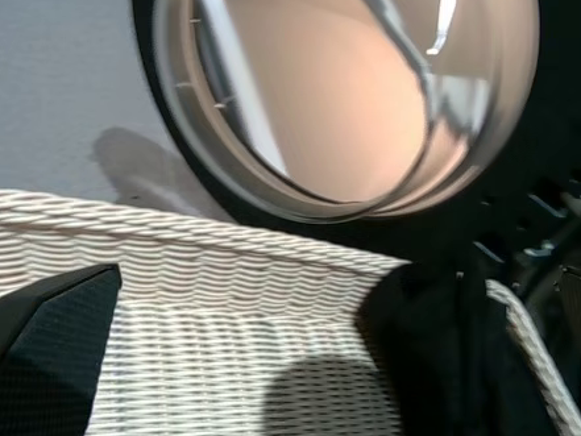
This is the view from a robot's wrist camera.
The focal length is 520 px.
farther from lens, the point at (229, 190) or the point at (519, 390): the point at (229, 190)
farther from lens, the point at (12, 220) or the point at (210, 27): the point at (210, 27)
the point at (518, 322) z distance from camera: 42 cm
3D dist the point at (519, 390) to the point at (12, 220): 36 cm
depth at the point at (530, 166): 37 cm
